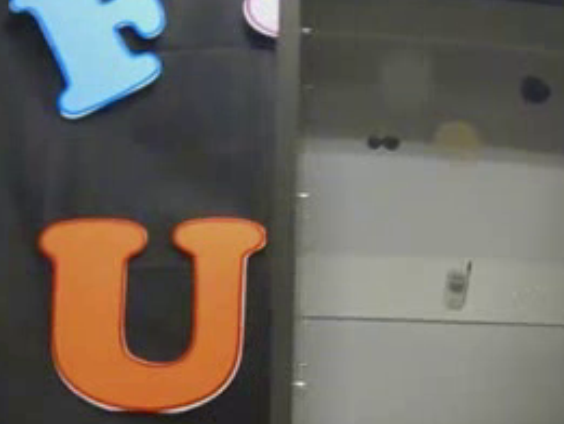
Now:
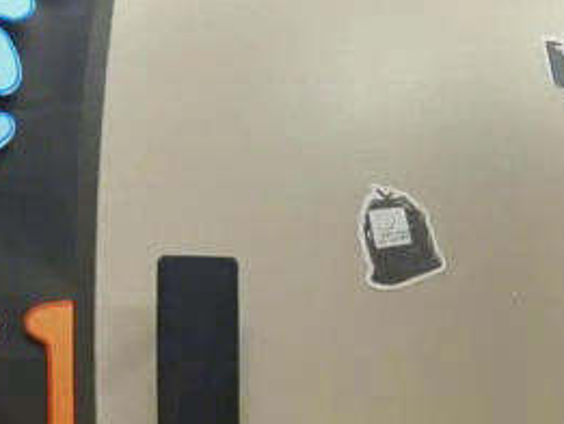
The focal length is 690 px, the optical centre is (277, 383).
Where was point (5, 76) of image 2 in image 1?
[149, 21]
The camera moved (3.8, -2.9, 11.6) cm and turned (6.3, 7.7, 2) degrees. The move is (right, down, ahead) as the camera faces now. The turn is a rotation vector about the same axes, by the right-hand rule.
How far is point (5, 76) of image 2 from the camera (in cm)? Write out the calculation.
In image 1: (149, 21)
Lens distortion: too large to triangulate
Depth by eye ≈ 80.9 cm
